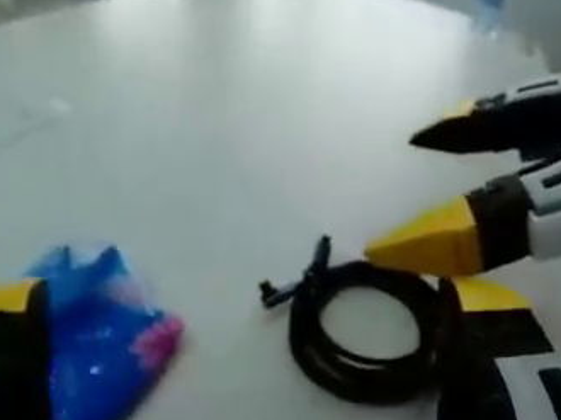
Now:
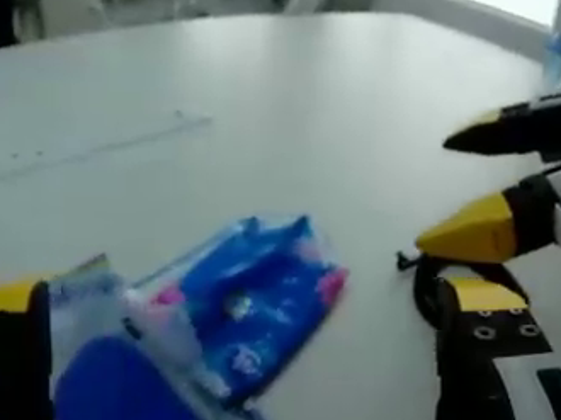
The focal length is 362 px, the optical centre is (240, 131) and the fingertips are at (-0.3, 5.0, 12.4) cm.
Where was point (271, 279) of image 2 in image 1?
[82, 331]
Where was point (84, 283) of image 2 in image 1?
out of view
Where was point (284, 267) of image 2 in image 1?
[99, 315]
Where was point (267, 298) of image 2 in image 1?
[77, 356]
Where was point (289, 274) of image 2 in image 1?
[104, 324]
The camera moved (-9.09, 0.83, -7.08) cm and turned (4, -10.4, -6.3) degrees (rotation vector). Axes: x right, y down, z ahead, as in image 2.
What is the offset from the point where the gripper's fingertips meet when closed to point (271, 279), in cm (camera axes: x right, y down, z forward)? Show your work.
Same point in image 1: (82, 331)
Lens distortion: too large to triangulate
Depth by eye ~ 23.1 cm
Right of the camera ~ 2.1 cm
Down from the camera ~ 10.1 cm
Offset = (right, down, depth) - fingertips = (2.1, 10.1, 23.1) - (-0.3, 5.0, 12.4) = (2.4, 5.1, 10.7) cm
If I closed now, would that point be between the fingertips? no
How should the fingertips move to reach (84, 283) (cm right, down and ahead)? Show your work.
Same point in image 1: out of view, so can't triangulate
Depth by eye ~ 21.3 cm
Right of the camera ~ -10.6 cm
Down from the camera ~ 10.3 cm
Offset = (right, down, depth) - fingertips = (-10.6, 10.3, 21.3) - (-0.3, 5.0, 12.4) = (-10.3, 5.3, 8.9) cm
If I closed now, would that point be between the fingertips? no
